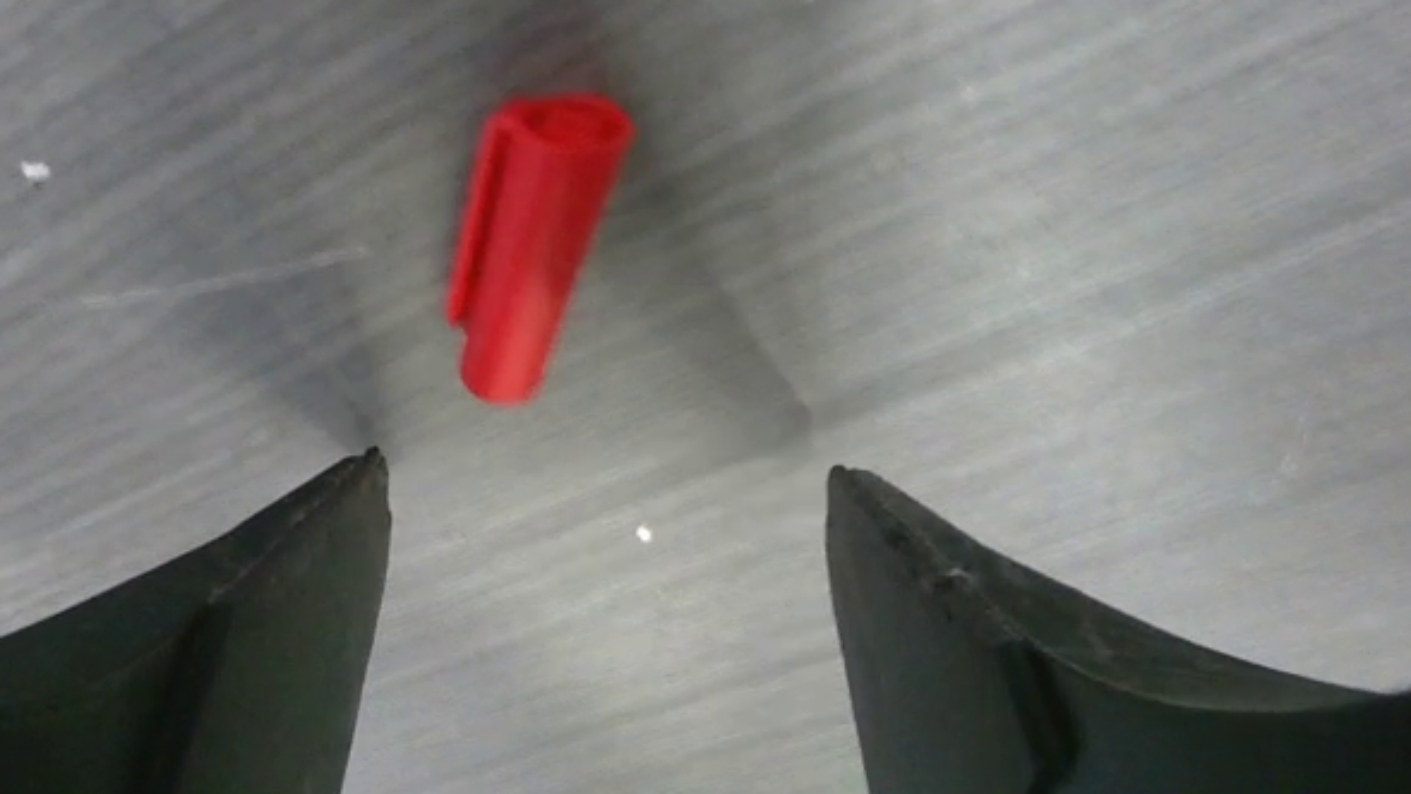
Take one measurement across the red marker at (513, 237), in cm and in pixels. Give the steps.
Actual size ≈ 1.4 cm
Opposite edges: (466, 220), (580, 263)
Size in pixels = √((580 − 466)² + (263 − 220)²) = 122 px
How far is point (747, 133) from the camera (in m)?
0.12
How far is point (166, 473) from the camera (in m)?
0.15
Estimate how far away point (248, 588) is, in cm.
9.4
